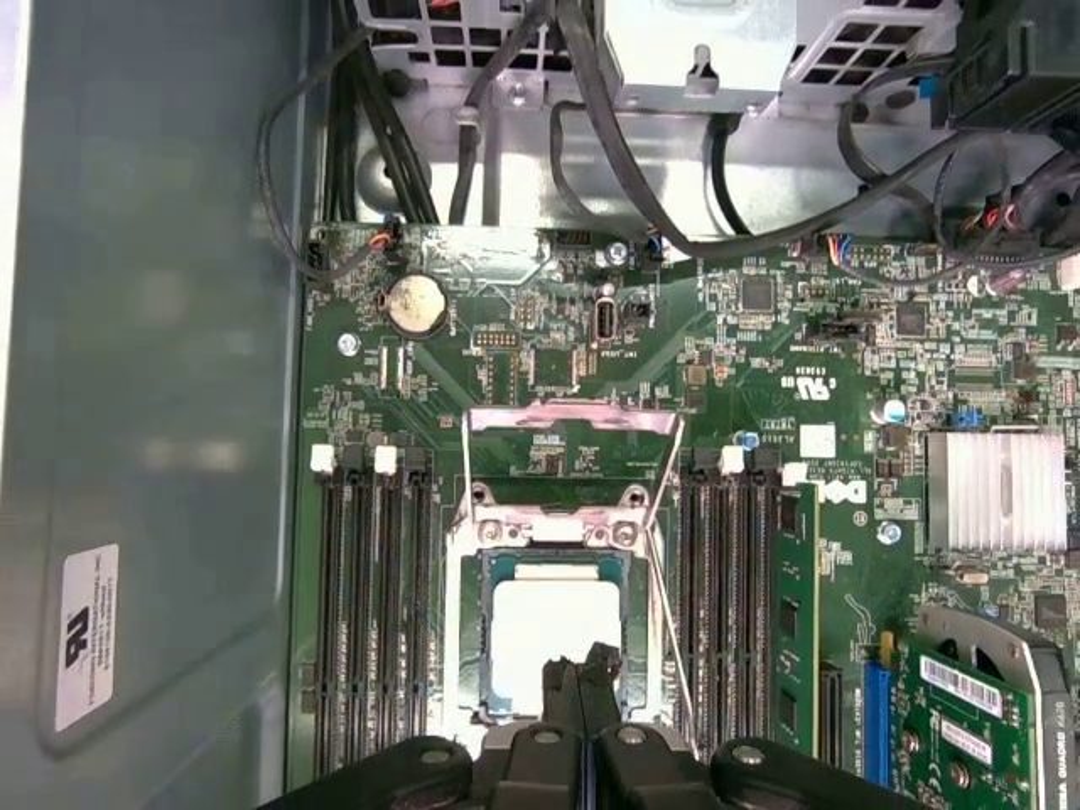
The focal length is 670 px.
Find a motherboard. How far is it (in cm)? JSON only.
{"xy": [736, 473], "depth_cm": 22.8}
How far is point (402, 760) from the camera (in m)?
0.099
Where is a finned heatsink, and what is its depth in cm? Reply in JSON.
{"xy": [996, 485], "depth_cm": 23.6}
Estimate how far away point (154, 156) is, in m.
0.140
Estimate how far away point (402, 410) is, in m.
0.237
